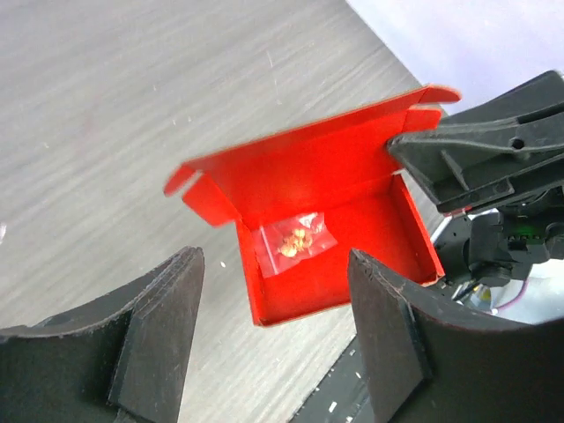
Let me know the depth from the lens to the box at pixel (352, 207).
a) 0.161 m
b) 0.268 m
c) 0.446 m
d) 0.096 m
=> b
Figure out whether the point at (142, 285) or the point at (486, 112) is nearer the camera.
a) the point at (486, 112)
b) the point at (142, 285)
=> b
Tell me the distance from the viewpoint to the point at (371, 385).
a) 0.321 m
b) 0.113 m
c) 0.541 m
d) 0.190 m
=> b
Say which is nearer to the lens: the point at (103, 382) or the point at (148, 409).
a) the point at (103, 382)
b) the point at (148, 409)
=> a
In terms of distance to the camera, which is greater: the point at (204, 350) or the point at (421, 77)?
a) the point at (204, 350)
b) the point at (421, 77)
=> b
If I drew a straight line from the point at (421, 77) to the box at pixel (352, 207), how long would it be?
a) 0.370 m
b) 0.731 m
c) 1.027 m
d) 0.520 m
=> d
